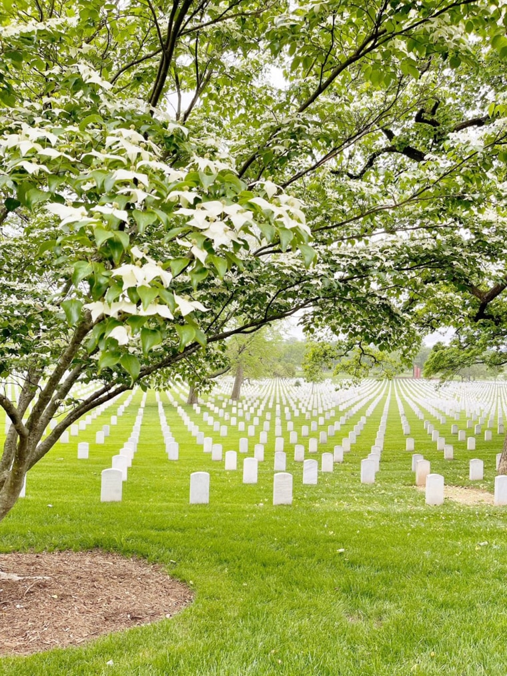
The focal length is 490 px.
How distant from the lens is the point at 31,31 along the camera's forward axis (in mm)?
3516

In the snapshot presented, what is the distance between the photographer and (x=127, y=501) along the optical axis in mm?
8789

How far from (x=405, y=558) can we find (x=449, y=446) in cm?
1026

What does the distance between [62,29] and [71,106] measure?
53.3 inches

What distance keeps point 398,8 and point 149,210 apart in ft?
9.70

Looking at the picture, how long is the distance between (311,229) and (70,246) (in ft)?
10.1

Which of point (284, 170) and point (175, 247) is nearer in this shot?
point (175, 247)

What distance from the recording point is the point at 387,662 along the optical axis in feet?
12.3

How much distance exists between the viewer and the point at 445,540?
659 cm

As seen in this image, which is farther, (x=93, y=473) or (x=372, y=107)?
(x=93, y=473)

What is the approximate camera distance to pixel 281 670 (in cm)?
362

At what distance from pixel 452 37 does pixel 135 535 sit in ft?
21.1

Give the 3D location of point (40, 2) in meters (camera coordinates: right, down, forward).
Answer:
(-2.35, -3.71, 5.43)

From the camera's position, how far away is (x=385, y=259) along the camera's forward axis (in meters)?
5.53

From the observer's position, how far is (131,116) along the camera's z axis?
342 centimetres

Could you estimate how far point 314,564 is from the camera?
222 inches

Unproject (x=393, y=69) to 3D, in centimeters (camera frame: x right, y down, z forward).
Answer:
(128, -247, 451)

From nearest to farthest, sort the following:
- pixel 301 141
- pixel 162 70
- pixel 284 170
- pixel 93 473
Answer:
pixel 162 70 < pixel 301 141 < pixel 284 170 < pixel 93 473

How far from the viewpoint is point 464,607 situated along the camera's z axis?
4.61 metres

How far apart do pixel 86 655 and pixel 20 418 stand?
197cm

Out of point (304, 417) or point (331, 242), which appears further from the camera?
point (304, 417)

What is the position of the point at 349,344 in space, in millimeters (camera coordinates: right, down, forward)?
(1688, 118, 8664)

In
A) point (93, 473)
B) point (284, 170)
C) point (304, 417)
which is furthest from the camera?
point (304, 417)
